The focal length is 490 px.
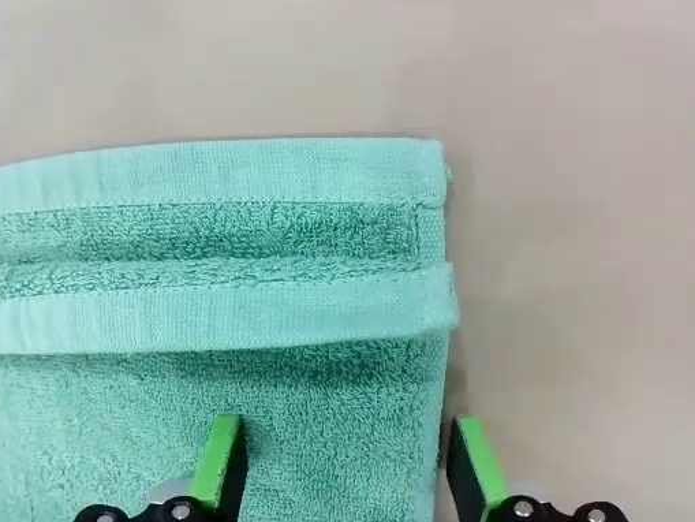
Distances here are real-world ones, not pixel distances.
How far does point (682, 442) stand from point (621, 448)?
0.088 feet

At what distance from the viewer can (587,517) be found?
8.5 cm

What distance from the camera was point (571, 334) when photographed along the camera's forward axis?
5.63 inches

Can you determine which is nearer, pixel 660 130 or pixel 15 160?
pixel 660 130

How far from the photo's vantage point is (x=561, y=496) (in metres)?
0.148

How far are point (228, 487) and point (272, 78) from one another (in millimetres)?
117

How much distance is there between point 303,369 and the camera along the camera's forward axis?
14.1 cm

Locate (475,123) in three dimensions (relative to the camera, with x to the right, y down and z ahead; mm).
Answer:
(38, -41, 140)

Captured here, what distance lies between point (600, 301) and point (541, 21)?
90 millimetres

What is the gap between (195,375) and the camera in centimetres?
14.5

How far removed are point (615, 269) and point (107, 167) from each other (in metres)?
0.167

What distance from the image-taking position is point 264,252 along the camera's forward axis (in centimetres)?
14.3

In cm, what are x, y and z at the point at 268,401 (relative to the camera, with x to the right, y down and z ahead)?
(-2.4, 4.2, 14.3)

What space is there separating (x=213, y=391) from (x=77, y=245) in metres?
0.068

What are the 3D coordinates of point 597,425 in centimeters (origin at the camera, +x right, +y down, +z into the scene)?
(8.4, 5.4, 14.5)

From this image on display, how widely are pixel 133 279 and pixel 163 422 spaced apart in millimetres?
48

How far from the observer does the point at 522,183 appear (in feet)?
0.461

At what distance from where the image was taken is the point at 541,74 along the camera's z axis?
13.7 centimetres

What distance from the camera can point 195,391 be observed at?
145 millimetres
